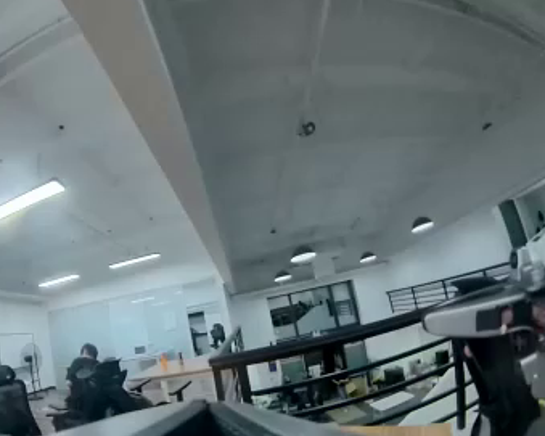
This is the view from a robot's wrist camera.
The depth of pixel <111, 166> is 2.98 meters.
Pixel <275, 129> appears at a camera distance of 3.43 meters.
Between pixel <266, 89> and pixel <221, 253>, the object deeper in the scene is pixel <221, 253>.
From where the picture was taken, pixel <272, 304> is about 6.57 meters away.
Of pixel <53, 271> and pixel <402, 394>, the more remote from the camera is pixel <402, 394>.
